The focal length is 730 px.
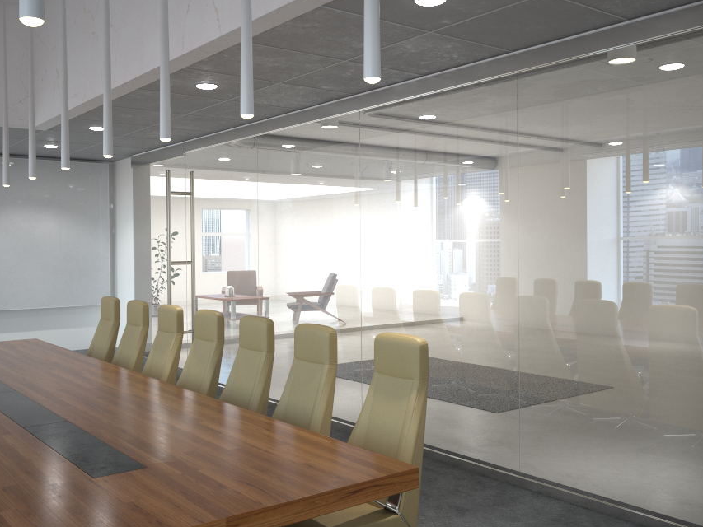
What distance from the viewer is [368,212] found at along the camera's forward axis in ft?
24.2

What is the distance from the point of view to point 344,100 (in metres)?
7.58

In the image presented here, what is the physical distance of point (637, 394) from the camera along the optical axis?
5145 mm

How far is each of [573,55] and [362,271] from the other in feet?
9.88

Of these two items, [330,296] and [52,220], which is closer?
[330,296]

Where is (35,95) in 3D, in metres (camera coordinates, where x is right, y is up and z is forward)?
(-3.92, 2.09, 8.96)

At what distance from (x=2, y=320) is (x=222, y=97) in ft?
22.0

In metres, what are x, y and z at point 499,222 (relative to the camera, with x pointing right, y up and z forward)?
(1.22, 0.34, 6.06)

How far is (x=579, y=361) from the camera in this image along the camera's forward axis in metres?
5.50

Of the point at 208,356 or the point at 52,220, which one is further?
the point at 52,220

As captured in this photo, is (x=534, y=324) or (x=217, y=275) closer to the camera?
(x=534, y=324)

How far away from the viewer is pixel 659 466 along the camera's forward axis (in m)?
5.03

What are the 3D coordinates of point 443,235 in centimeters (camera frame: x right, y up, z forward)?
(82, 25, 656)

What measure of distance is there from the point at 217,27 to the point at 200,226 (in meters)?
5.20

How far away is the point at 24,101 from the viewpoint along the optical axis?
8.98m

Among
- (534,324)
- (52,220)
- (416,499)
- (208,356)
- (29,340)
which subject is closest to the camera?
(416,499)

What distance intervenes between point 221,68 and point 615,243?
3526 millimetres

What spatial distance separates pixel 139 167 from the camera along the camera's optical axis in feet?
39.0

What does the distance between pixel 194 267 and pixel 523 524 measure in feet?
21.3

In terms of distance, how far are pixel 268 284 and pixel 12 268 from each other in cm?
531

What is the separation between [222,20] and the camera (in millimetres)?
5235

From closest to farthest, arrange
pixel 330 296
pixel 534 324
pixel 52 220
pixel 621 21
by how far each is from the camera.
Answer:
pixel 621 21 < pixel 534 324 < pixel 330 296 < pixel 52 220

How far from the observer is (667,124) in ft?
16.2
